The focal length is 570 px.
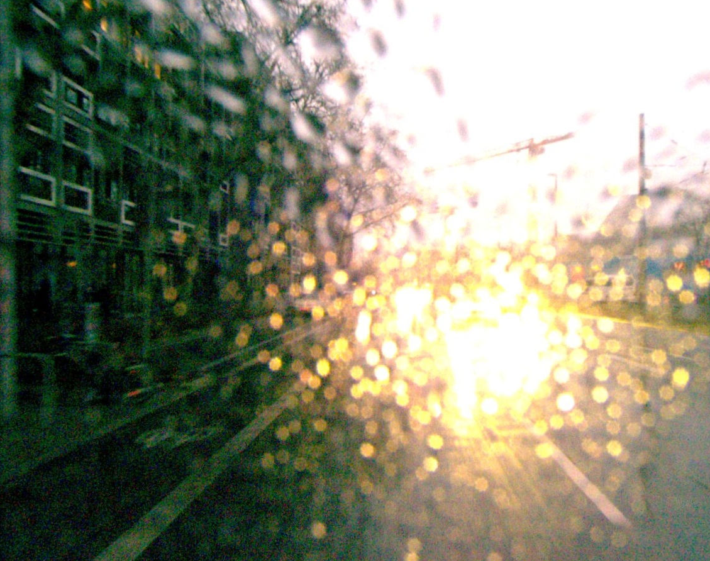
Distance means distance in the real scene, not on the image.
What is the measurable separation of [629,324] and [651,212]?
4.67m

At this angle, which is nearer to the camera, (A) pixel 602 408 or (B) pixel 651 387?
(A) pixel 602 408

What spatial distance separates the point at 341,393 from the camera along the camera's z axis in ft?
31.5

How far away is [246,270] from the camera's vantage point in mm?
44939

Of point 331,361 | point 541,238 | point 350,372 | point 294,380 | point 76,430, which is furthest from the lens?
point 541,238

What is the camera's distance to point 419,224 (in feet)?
176

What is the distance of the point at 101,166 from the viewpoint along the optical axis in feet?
96.4

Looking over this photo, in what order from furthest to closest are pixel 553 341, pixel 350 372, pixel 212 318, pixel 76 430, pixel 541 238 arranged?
pixel 541 238 > pixel 212 318 > pixel 553 341 > pixel 350 372 > pixel 76 430

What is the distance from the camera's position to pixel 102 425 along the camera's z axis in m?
7.75

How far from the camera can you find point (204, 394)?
33.5 ft

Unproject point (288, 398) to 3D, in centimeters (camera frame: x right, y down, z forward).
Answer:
(-100, 190, 931)

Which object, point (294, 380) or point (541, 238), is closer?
point (294, 380)

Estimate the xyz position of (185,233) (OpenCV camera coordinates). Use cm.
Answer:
(-993, -277, 3556)

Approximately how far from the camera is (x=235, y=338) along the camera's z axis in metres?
20.0

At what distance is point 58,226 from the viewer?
22754mm

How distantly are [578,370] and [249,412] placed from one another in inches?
253

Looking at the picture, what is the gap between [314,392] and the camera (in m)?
9.73

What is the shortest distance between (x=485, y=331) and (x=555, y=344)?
6.91 m

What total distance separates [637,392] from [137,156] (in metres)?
26.5

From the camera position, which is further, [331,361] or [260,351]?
[260,351]

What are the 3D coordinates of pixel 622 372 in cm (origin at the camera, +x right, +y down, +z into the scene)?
(509, 174, 1030)

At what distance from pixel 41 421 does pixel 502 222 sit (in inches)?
2095

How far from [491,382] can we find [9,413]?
23.1 ft
